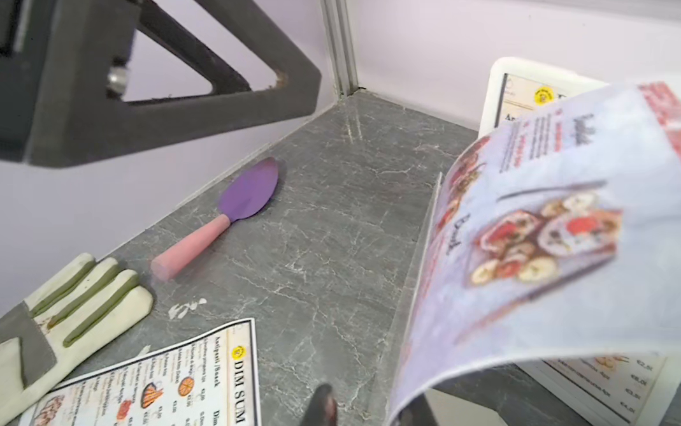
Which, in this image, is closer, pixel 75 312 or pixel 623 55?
pixel 623 55

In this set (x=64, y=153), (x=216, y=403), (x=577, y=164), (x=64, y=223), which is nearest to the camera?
(x=64, y=153)

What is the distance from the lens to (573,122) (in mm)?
129

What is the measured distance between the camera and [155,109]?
10.2 cm

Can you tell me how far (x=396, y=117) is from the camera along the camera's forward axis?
2.162 ft

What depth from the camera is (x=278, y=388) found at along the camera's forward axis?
38.3cm

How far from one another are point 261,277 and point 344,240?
0.098 metres

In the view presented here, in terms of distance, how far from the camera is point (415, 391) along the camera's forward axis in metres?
0.089

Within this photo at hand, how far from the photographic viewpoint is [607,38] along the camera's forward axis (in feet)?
1.408

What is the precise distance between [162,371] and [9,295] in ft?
0.851

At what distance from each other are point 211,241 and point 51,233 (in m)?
0.201

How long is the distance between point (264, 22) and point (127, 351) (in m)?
0.411

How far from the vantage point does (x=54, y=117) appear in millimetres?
85

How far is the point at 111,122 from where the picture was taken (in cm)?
9.5

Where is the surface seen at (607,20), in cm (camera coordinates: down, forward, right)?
(-19.1, 42.1, 28.4)

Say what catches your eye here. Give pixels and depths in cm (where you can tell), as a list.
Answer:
- spatula [223, 220]: 53.5 cm
- SPECIAL MENU sheet [641, 247]

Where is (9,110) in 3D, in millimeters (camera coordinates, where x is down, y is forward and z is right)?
(-19, 84, -63)

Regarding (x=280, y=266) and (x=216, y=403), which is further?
(x=280, y=266)
